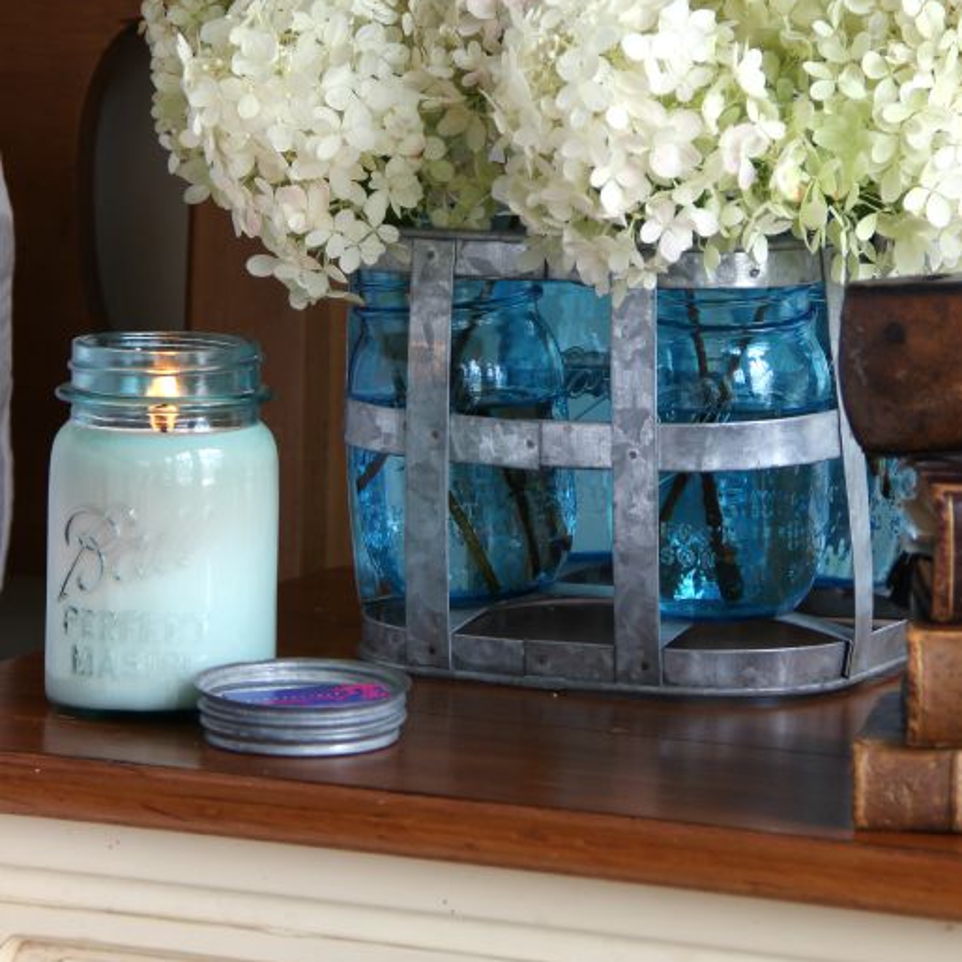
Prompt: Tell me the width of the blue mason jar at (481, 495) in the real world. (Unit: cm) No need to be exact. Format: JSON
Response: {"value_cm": 8}

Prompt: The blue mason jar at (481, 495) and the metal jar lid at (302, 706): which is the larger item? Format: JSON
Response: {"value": "blue mason jar"}

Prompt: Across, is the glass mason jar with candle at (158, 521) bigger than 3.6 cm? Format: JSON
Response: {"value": true}

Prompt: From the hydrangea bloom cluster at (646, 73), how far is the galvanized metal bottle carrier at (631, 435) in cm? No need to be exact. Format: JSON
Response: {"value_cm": 14}

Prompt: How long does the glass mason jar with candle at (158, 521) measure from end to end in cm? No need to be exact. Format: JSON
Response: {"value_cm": 13}

